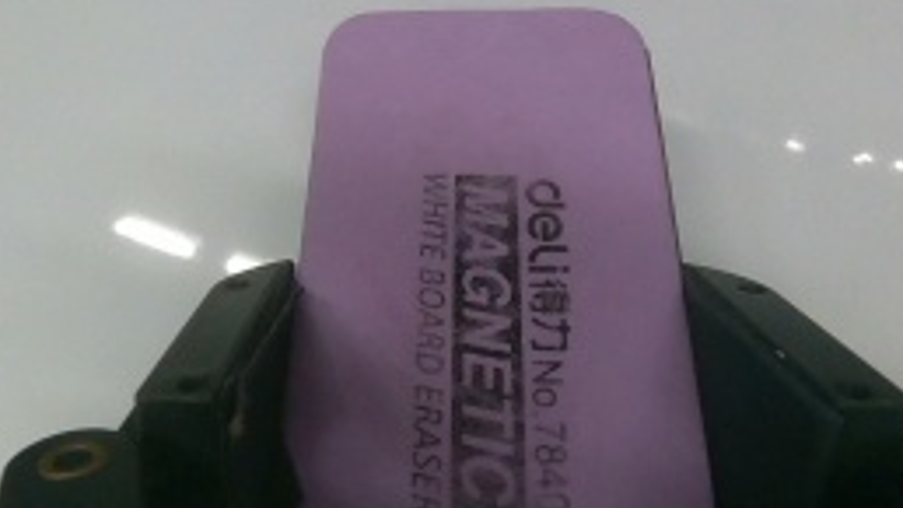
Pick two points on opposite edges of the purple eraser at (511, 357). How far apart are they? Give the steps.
Real span: about 4.3 cm
Endpoints: (295, 357), (687, 357)
Apparent span = 687 - 295 = 392 px
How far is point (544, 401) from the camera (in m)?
0.080
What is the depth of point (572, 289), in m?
0.085
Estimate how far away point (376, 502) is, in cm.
7.7
